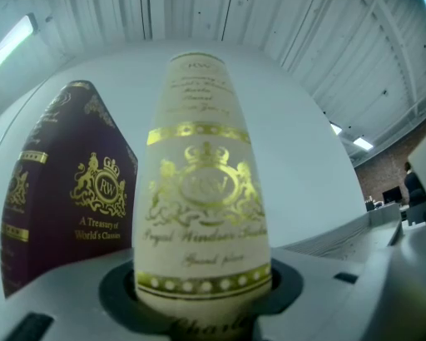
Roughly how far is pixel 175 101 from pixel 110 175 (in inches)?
4.58

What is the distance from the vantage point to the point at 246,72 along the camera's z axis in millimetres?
540

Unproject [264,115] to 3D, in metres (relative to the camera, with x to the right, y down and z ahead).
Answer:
(0.164, -0.179, 0.377)

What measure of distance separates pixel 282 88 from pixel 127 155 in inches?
28.29

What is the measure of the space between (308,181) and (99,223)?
1.366 ft

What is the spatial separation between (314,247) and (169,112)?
1.041 feet

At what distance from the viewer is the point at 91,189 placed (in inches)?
3.39

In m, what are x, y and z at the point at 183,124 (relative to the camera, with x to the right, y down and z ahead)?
(-0.015, -0.024, 0.063)

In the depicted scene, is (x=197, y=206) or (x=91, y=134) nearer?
(x=197, y=206)

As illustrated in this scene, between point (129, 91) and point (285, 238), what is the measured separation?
600mm

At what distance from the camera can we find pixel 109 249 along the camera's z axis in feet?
0.31

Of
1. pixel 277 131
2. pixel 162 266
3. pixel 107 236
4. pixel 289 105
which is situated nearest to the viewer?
pixel 162 266

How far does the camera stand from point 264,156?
296mm

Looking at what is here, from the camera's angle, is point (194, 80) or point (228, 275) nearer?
point (228, 275)

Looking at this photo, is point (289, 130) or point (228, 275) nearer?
point (228, 275)

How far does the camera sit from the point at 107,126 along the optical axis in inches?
4.34

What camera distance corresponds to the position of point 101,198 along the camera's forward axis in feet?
0.33

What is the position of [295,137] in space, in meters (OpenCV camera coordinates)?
(0.264, -0.108, 0.362)

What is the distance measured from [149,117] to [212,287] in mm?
353

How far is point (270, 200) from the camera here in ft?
0.81

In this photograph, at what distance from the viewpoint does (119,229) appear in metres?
0.12

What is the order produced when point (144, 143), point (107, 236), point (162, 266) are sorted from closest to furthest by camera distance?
point (162, 266) < point (107, 236) < point (144, 143)

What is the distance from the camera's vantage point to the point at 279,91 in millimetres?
502
